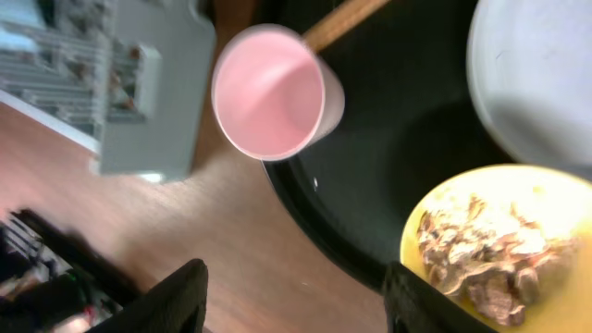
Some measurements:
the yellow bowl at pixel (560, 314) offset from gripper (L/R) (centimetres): right: 16.2
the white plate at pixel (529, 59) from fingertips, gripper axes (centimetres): right: 15.2, up: 5.4, forward: 13.3
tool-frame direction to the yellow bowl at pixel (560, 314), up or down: down
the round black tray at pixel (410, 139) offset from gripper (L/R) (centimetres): right: 9.0
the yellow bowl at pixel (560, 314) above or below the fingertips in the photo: below
